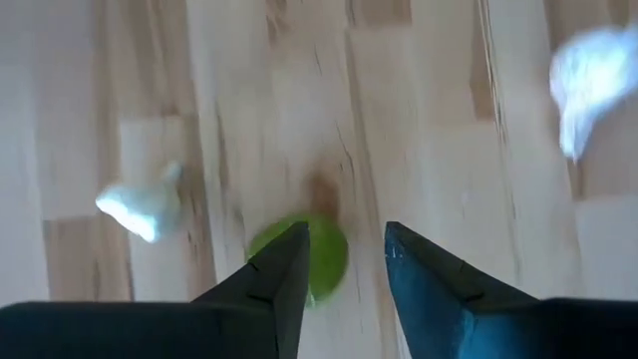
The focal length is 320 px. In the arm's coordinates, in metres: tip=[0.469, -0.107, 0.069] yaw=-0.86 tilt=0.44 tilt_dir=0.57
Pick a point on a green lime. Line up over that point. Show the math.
Green lime: at (329, 243)
Going straight down, the gripper lands at: (331, 227)
Offset right in the picture ~ -0.002 m
Offset up in the picture ~ -0.008 m
Picture right, in the arm's axes = (cos(yaw), sin(yaw)) = (cos(-0.86), sin(-0.86)) = (0.652, -0.758)
Picture up, in the arm's axes = (-sin(yaw), cos(yaw)) = (0.758, 0.652)
Move = offset right * picture right + offset up * picture up = -0.002 * (0.652, -0.758) + (-0.008) * (0.758, 0.652) = (-0.007, -0.004) m
Goal = tip + move = (0.469, -0.107) + (-0.007, -0.004) = (0.462, -0.111) m
Distance to move = sqrt((-0.007)**2 + (-0.004)**2) = 0.008 m
Lined up already (within 0.02 m)? 0.008 < 0.02, so yes
